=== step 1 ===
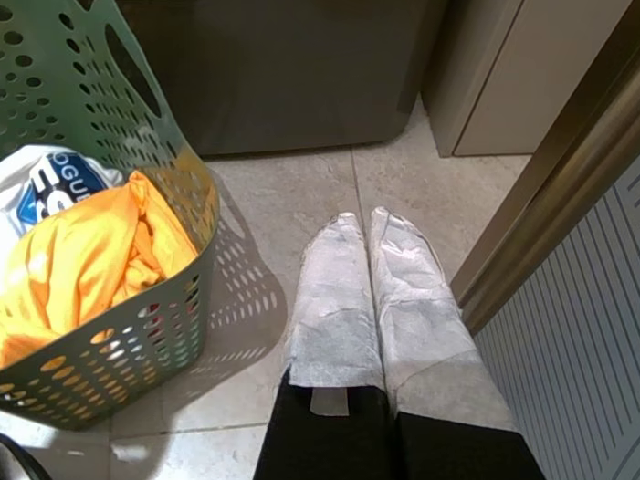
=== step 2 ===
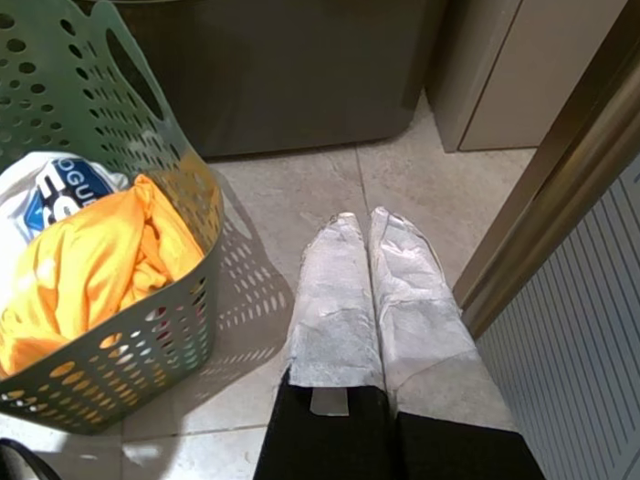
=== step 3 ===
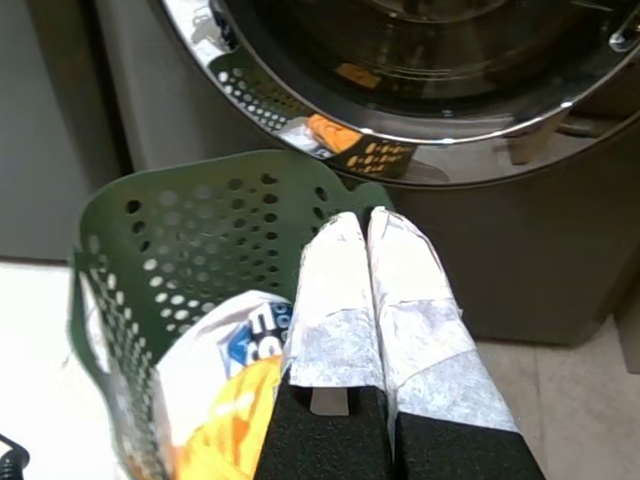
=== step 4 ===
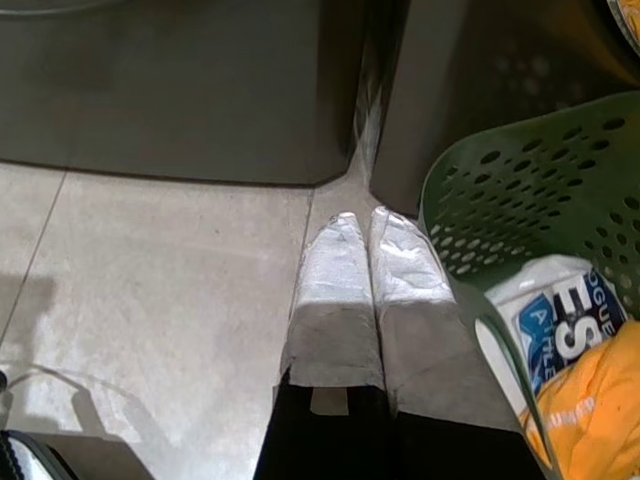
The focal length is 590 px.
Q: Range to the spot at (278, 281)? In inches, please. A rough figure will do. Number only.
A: 29
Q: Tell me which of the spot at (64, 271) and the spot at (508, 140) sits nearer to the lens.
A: spot at (508, 140)
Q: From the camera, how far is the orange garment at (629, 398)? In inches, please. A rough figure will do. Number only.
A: 21
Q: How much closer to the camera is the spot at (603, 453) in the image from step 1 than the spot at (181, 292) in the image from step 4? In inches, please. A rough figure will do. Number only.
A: 14
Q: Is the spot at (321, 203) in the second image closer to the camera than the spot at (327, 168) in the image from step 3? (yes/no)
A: no
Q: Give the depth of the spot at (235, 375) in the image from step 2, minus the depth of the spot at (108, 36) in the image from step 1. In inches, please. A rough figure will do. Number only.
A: 7
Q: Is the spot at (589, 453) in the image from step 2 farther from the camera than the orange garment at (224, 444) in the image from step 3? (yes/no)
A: no
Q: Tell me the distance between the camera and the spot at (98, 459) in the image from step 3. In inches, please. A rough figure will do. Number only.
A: 29
